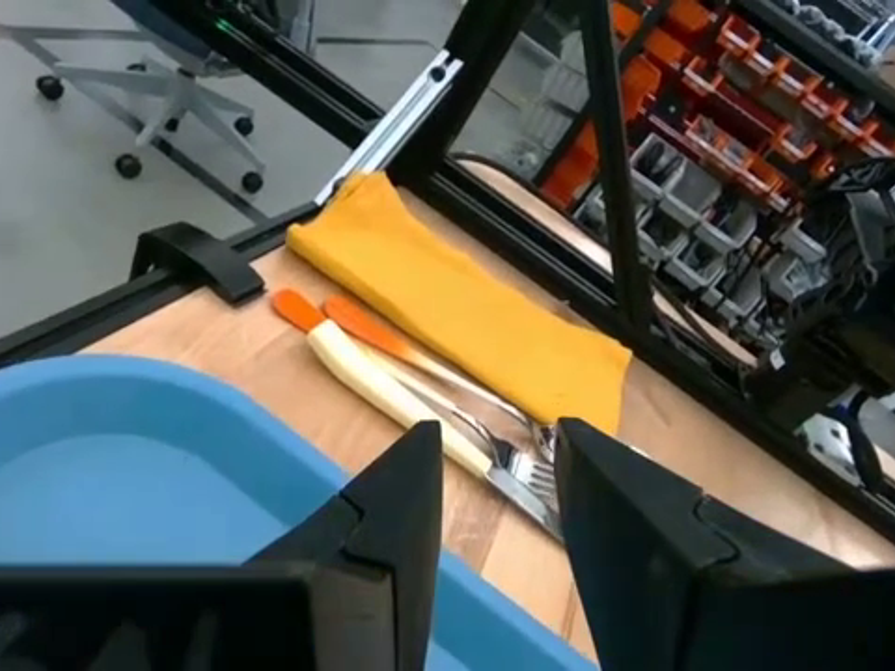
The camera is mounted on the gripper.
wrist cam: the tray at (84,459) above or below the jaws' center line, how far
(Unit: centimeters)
About 5.4 centimeters down.
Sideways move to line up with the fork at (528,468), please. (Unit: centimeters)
3.7 centimeters right.
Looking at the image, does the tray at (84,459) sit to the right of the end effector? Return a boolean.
false
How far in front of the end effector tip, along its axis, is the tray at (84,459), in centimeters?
Roughly 8.0 centimeters.
